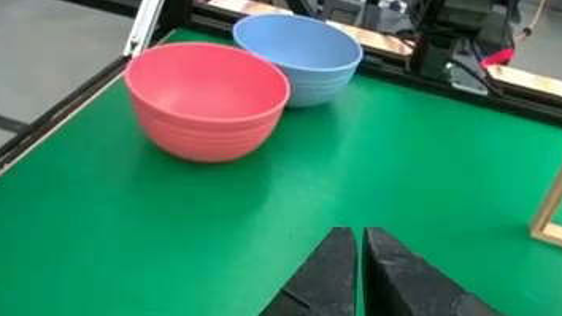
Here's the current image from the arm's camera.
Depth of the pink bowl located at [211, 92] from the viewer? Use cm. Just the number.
55.9
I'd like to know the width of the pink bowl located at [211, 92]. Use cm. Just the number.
14.7
